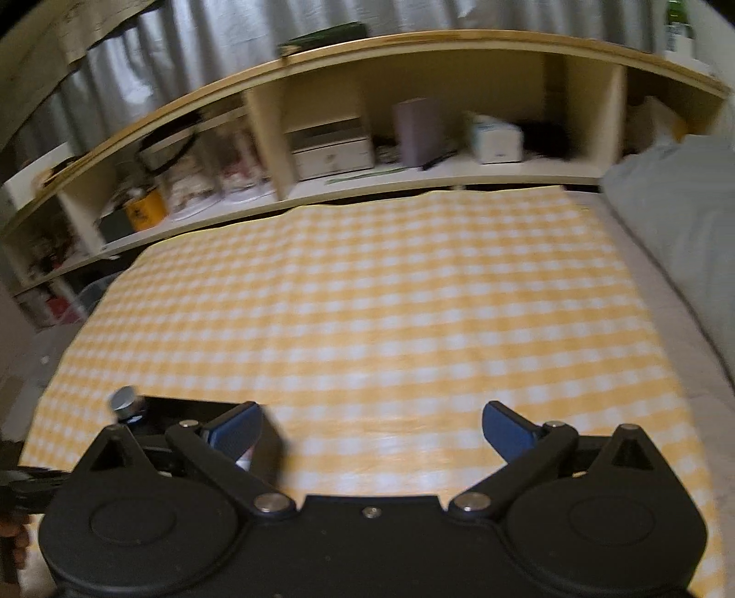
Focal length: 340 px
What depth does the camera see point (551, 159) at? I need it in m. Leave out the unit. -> 0.624
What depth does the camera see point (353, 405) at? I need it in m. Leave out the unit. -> 0.363
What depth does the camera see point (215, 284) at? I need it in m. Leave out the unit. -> 0.546
